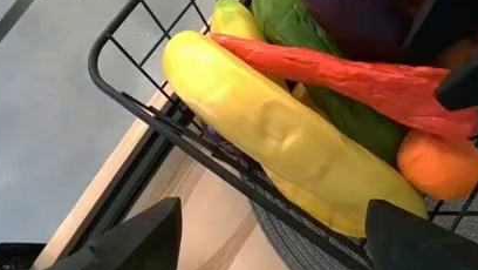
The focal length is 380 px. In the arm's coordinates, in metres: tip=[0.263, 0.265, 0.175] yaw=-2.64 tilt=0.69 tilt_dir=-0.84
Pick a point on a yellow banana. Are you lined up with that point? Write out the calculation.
Yellow banana: at (279, 137)
Where the gripper would land, going straight down: (306, 253)
Offset right in the image ≈ -0.006 m
Offset up in the image ≈ 0.045 m
Image right, in the arm's axes = (cos(yaw), sin(yaw)) = (cos(-2.64), sin(-2.64)) = (-0.877, -0.481)
Image up, in the arm's axes = (-sin(yaw), cos(yaw)) = (0.481, -0.877)
Move = offset right × image right + offset up × image up = -0.006 × (-0.877, -0.481) + 0.045 × (0.481, -0.877) = (0.027, -0.037) m
New position = tip + move = (0.263, 0.265) + (0.027, -0.037) = (0.290, 0.228) m
Distance to move = √(0.027² + (-0.037)²) = 0.046 m
Lined up (within 0.02 m)? 0.046 ≥ 0.02, so no
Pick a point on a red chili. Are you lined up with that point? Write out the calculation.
Red chili: at (340, 76)
Where the gripper would land, going straight down: (306, 253)
Offset right in the image ≈ 0.024 m
Offset up in the image ≈ 0.078 m
Image right, in the arm's axes = (cos(yaw), sin(yaw)) = (cos(-2.64), sin(-2.64)) = (-0.877, -0.481)
Image up, in the arm's axes = (-sin(yaw), cos(yaw)) = (0.481, -0.877)
Move = offset right × image right + offset up × image up = 0.024 × (-0.877, -0.481) + 0.078 × (0.481, -0.877) = (0.016, -0.080) m
New position = tip + move = (0.263, 0.265) + (0.016, -0.080) = (0.279, 0.185) m
Distance to move = √(0.016² + (-0.080)²) = 0.082 m
Lined up (within 0.02 m)? 0.082 ≥ 0.02, so no
